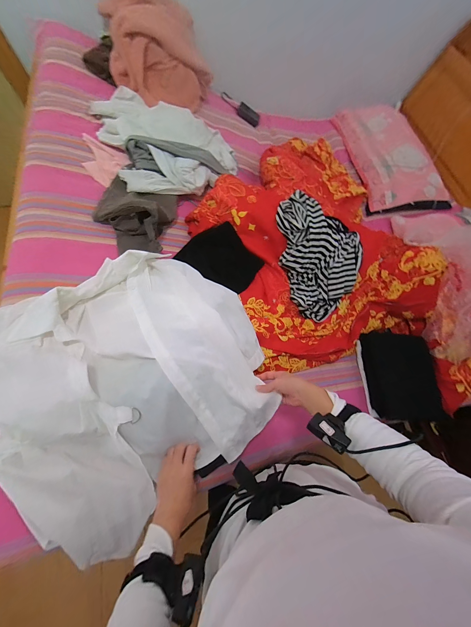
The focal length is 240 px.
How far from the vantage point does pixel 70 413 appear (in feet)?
1.485

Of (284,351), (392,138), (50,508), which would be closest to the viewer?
(50,508)

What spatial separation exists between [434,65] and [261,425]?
1915 millimetres

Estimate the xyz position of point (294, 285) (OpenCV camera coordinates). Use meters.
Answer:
(0.222, -0.105, 0.901)

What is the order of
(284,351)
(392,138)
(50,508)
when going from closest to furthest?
(50,508) < (284,351) < (392,138)

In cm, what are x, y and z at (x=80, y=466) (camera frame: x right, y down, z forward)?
(-29.5, 29.1, 45.8)

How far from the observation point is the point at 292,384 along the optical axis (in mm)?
515

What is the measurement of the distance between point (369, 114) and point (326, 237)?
0.933 metres

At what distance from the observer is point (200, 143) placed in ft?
3.250

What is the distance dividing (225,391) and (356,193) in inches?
44.25

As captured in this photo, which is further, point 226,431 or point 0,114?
point 0,114

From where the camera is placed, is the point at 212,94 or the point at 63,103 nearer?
the point at 63,103

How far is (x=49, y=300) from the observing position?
52.8 centimetres

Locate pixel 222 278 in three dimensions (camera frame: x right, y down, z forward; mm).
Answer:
(-45, -125, 857)

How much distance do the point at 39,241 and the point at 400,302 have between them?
3.931 ft

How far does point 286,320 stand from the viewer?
2.726ft

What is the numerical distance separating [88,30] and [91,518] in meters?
1.693

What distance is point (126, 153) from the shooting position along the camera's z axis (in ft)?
2.768

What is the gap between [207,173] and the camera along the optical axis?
931 mm

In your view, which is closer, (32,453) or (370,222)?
(32,453)

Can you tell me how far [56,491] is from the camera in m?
0.435

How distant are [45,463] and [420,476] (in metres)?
0.620

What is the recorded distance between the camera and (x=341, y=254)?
2.948ft
